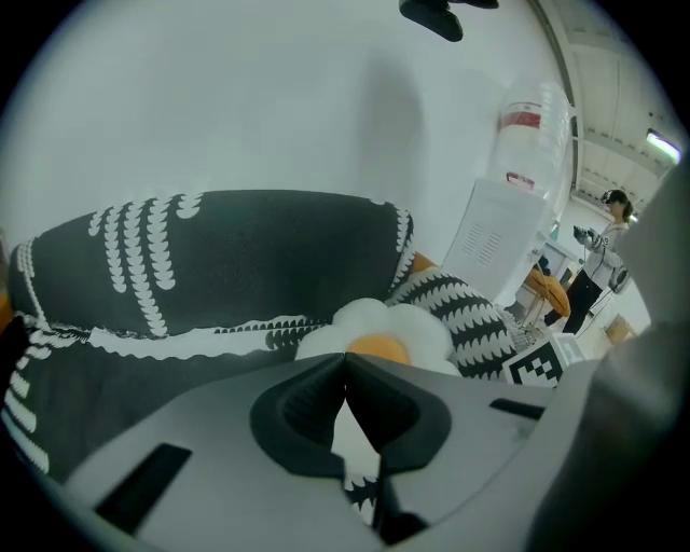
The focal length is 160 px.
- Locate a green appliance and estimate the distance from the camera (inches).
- The camera can't see the green appliance from here.
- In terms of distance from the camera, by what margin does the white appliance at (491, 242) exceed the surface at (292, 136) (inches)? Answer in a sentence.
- The gap is 8.2 inches.
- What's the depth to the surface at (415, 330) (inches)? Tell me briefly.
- Close to 11.7 inches.
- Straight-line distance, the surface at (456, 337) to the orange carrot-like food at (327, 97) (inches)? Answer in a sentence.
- This image doesn't seem to have an orange carrot-like food in it.
